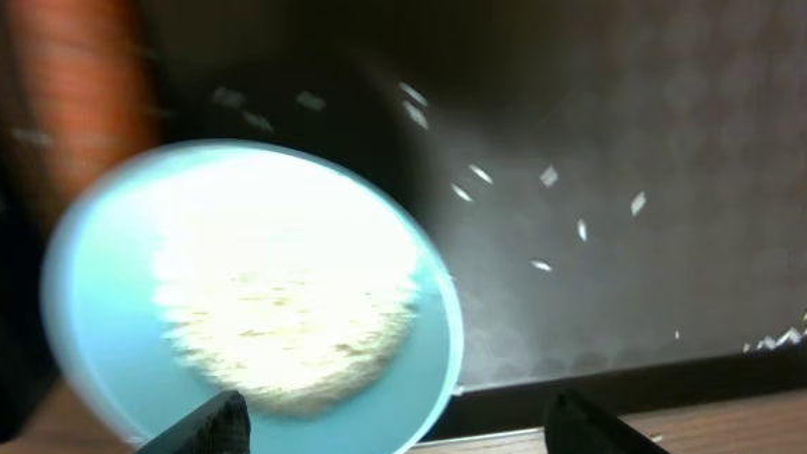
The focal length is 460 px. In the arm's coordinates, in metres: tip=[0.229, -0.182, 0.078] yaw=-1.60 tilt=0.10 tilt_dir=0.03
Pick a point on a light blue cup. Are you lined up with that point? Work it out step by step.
Light blue cup: pixel (314, 453)
Spot straight below the gripper: (395, 274)
Error right in the picture ≈ -0.029 m
Error up in the picture ≈ -0.061 m
Picture right, in the arm's axes = (cos(yaw), sin(yaw)) = (cos(-1.60), sin(-1.60)) = (-0.029, -1.000)
Picture up, in the arm's axes = (-sin(yaw), cos(yaw)) = (1.000, -0.029)
Move = error right × picture right + error up × picture up = -0.029 × (-0.029, -1.000) + (-0.061) × (1.000, -0.029) = (-0.060, 0.031) m
New position = tip + move = (0.229, -0.182) + (-0.060, 0.031) = (0.169, -0.151) m
Length of the move = √((-0.060)² + 0.031²) = 0.068 m
Lined up (within 0.02 m)? 0.068 ≥ 0.02, so no
